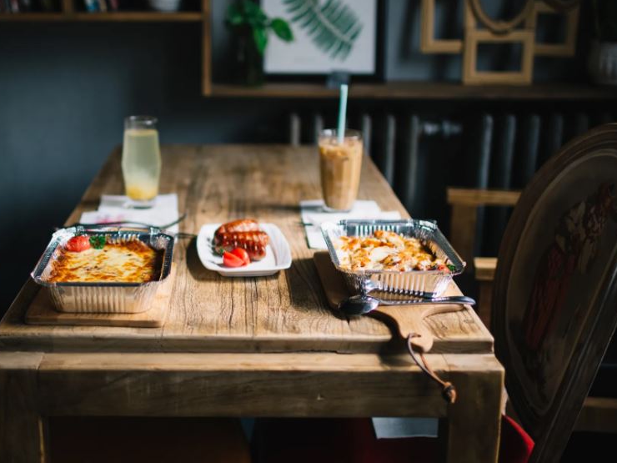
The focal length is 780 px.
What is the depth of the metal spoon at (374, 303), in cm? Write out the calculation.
Edge pixels: (338, 305), (474, 305)
True size parallel to the image plane ≈ 19.0 cm
Apparent size = 474 − 338 = 136 px
Distance from the camera = focal length × true size / apparent size = 780 × 19.0 / 136 = 109.0 cm
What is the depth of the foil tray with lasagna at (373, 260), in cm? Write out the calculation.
Edge pixels: (330, 260), (463, 260)
True size parallel to the image plane ≈ 19.3 cm
Apparent size = 463 − 330 = 133 px
Distance from the camera = focal length × true size / apparent size = 780 × 19.3 / 133 = 113.2 cm
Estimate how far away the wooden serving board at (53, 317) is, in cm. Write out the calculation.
Edge pixels: (24, 318), (170, 299)
True size parallel to the image plane ≈ 19.9 cm
Apparent size = √((170 − 24)² + (318 − 299)²) = 147 px
Distance from the camera = focal length × true size / apparent size = 780 × 19.9 / 147 = 105.6 cm
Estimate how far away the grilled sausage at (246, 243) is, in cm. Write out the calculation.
Edge pixels: (213, 244), (269, 243)
True size parallel to the image plane ≈ 9.5 cm
Apparent size = √((269 − 213)² + (244 − 243)²) = 56 px
Distance from the camera = focal length × true size / apparent size = 780 × 9.5 / 56 = 132.3 cm
